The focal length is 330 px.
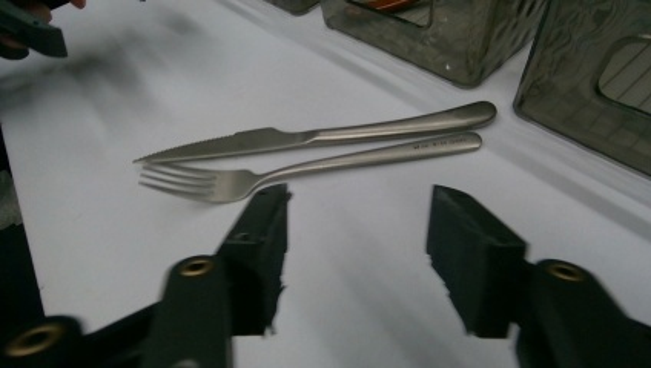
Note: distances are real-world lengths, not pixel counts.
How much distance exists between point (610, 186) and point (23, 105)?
453 mm

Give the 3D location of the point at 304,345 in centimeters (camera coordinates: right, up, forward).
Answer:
(-0.9, -7.0, 14.3)

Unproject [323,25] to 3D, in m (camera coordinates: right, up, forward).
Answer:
(-0.002, 0.139, 0.291)

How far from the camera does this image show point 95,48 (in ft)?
1.154

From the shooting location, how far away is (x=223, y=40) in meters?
0.310

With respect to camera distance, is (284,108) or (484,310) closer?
(484,310)

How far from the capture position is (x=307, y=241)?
0.172 m

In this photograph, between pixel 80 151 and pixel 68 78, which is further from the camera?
pixel 68 78

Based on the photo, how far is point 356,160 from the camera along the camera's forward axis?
193 mm

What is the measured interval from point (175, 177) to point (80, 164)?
0.089 meters

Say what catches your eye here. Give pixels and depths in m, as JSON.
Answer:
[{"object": "fork", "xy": [307, 163], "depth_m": 0.196}, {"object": "knife", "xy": [307, 138], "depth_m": 0.208}]

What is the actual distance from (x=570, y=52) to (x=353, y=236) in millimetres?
131

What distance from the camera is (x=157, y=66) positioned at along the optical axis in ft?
1.004

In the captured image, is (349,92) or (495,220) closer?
(495,220)

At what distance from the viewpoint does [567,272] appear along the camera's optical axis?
0.066 metres

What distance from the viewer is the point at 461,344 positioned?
0.132m

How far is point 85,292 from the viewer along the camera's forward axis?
0.181m

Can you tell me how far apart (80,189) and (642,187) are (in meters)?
0.326
